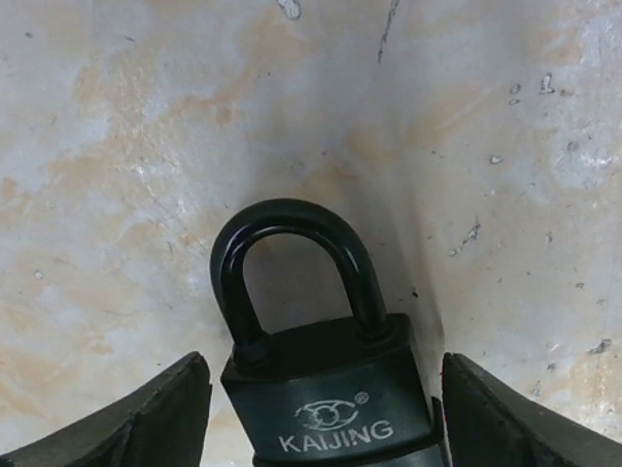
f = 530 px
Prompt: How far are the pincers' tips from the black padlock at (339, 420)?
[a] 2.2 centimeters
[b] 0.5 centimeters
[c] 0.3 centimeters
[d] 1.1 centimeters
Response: [a] 2.2 centimeters

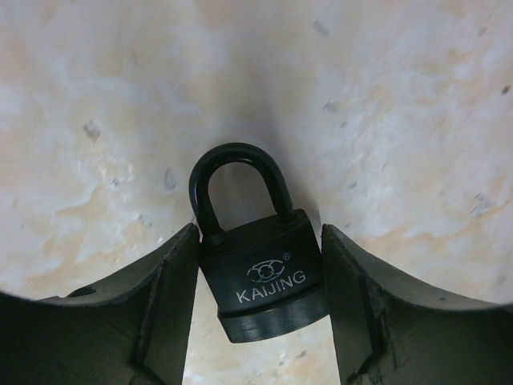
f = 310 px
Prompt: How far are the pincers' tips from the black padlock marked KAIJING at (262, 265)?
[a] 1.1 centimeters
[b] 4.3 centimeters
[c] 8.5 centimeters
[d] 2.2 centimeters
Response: [d] 2.2 centimeters

